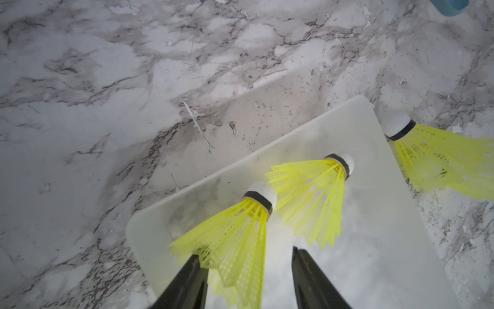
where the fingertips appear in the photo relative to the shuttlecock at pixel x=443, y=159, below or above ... below
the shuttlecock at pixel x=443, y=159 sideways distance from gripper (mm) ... 195 right
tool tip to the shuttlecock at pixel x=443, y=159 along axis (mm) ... 92
